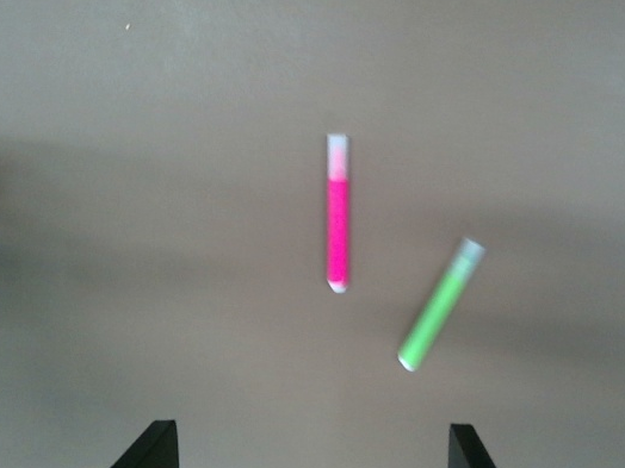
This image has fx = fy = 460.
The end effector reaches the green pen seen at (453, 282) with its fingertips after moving 10.4 centimeters to the right, 1.9 centimeters up and 24.0 centimeters forward.
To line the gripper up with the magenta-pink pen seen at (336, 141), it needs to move 0.3 centimeters to the right.
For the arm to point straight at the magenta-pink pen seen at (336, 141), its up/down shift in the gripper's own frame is 13.7 centimeters up.
